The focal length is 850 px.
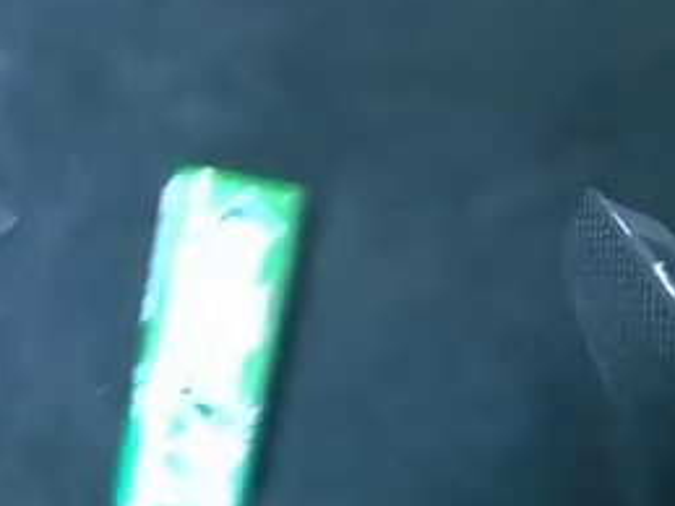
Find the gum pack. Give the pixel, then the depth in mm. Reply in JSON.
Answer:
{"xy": [212, 345], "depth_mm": 193}

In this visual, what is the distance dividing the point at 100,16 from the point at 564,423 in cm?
15.2

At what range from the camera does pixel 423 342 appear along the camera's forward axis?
217 mm

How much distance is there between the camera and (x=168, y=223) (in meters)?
0.19

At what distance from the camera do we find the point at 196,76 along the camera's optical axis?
20.1 centimetres

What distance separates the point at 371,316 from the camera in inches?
8.45

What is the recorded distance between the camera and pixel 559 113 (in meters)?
0.21

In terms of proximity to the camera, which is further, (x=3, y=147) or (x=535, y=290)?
(x=535, y=290)

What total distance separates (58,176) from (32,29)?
0.04 metres

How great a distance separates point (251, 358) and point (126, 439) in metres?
0.04

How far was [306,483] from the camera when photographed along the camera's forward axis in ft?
0.72

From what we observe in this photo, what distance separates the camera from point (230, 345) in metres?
0.19

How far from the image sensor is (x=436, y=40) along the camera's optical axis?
207 millimetres

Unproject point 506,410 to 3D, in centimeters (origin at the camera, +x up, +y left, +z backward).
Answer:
(-4.0, -4.1, -22.2)

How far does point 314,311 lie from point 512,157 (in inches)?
2.37

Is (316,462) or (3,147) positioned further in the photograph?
(316,462)

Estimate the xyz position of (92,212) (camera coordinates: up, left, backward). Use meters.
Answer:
(0.010, 0.061, -0.203)

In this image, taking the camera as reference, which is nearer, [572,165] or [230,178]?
[230,178]
